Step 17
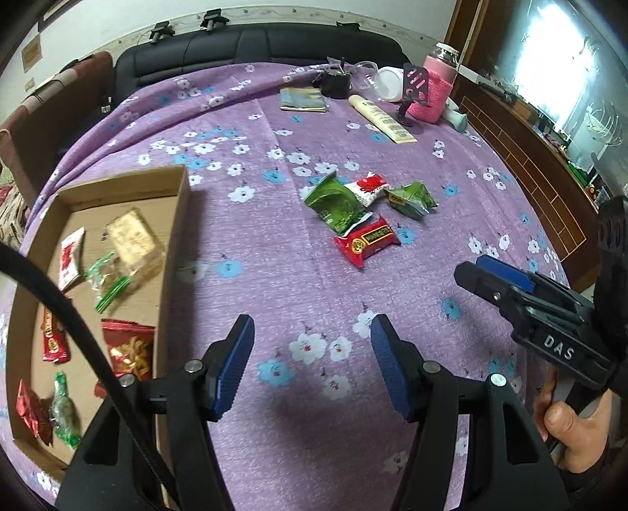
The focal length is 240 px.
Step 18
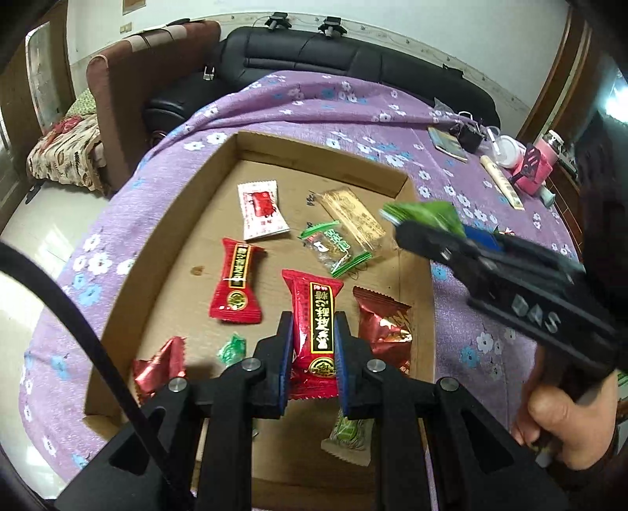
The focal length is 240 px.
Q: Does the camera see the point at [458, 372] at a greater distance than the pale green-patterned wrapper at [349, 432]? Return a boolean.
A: True
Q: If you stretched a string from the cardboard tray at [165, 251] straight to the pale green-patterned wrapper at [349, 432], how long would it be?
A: Approximately 18.0 cm.
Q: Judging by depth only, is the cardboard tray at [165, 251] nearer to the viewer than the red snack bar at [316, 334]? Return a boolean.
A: False
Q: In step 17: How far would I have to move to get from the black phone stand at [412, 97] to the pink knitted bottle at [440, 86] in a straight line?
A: Straight line: 8.3 cm.
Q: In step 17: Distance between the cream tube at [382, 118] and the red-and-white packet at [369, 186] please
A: About 19.6 cm apart.
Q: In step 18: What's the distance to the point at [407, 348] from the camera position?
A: That's 13.7 cm.
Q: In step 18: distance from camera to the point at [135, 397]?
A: That's 11.2 cm.
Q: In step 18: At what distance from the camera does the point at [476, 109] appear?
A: 101.6 cm.
